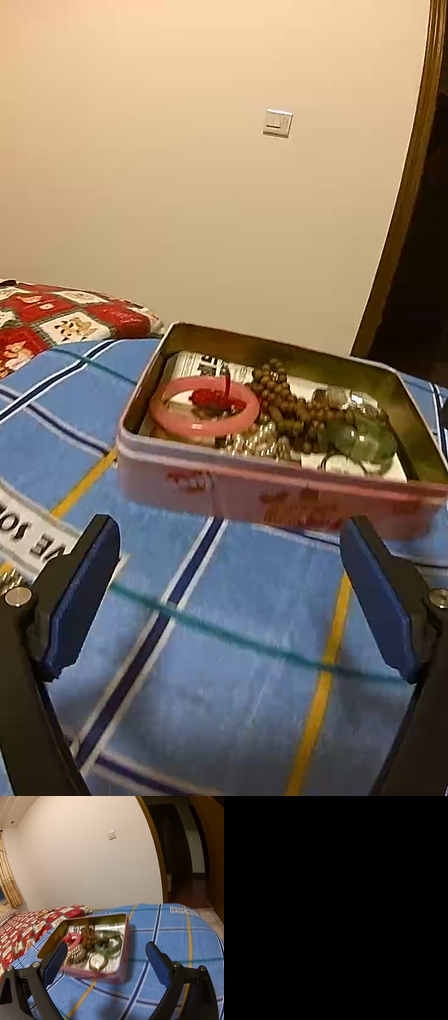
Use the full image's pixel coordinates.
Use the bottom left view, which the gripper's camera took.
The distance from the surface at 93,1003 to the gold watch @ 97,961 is 0.08m.
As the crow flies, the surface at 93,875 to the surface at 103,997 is 1.36m.
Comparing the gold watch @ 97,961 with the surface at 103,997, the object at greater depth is the gold watch @ 97,961.
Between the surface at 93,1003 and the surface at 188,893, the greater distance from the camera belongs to the surface at 188,893.
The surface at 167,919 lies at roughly 0.23m from the camera.
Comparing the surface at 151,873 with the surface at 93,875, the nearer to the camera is the surface at 151,873.
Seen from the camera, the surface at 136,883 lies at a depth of 1.22m.
